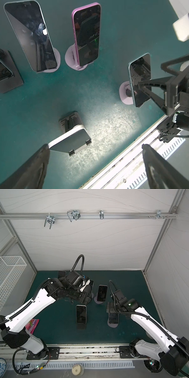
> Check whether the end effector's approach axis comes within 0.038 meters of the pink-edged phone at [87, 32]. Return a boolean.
false
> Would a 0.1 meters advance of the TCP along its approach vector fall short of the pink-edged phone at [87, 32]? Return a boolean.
true
